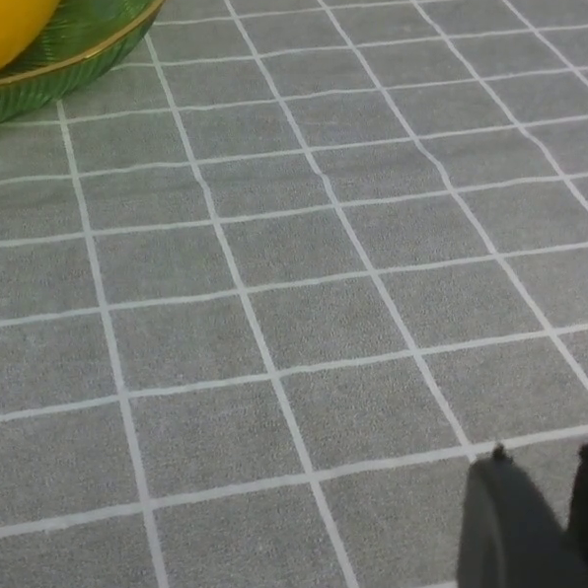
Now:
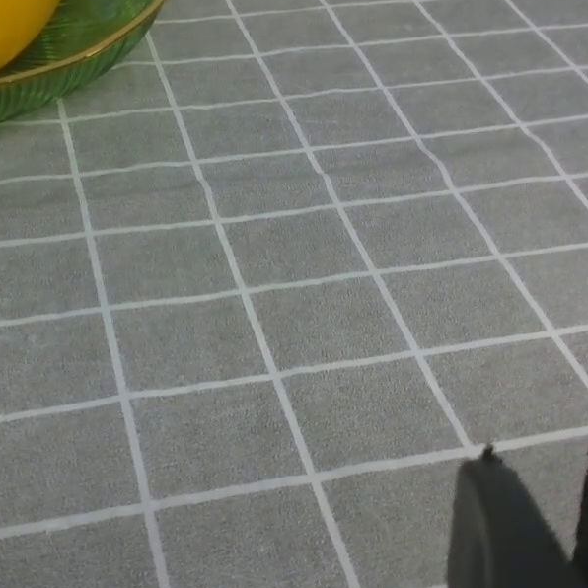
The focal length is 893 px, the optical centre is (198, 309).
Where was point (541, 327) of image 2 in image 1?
[539, 326]
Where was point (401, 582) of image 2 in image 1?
[399, 581]
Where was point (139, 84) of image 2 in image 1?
[138, 85]
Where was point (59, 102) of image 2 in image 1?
[58, 103]
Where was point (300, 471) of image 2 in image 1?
[298, 470]
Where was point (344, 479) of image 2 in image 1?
[343, 478]
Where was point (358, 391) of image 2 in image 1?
[356, 390]
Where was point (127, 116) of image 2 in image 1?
[126, 117]
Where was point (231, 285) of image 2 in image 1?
[229, 285]
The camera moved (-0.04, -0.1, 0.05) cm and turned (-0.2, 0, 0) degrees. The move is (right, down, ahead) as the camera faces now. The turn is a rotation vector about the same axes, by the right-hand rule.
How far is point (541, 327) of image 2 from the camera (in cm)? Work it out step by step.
Same point in image 1: (539, 326)
Lens distortion: small
Without the rotation = (539, 326) rotated by (0.2, 0, 0) degrees = (539, 323)
Parallax in y = 323 - 327 = -4 px, too small to triangulate
Estimated depth ~ 30.1 cm
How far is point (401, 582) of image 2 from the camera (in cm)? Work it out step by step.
Same point in image 1: (399, 581)
Lens distortion: small
Without the rotation = (399, 581) rotated by (0.2, 0, 0) degrees = (399, 578)
Parallax in y = 578 - 582 = -4 px, too small to triangulate
Estimated depth ~ 23.4 cm
